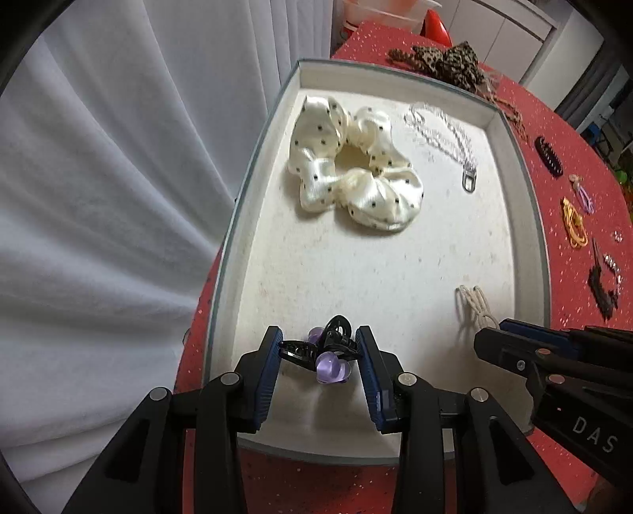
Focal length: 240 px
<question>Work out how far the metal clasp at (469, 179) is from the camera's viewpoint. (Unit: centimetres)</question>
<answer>16.6 centimetres or so.</answer>
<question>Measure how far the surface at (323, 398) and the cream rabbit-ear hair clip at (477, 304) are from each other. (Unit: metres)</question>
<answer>I'd say 0.118 metres.</answer>
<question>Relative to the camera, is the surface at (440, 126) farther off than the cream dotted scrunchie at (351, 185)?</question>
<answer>Yes</answer>
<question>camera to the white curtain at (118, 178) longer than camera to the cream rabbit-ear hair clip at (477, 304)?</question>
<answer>Yes</answer>
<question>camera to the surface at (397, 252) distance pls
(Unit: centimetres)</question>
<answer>Roughly 15.0 centimetres from the viewpoint.</answer>
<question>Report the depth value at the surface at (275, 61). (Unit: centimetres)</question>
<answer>Maybe 39.7 centimetres.</answer>
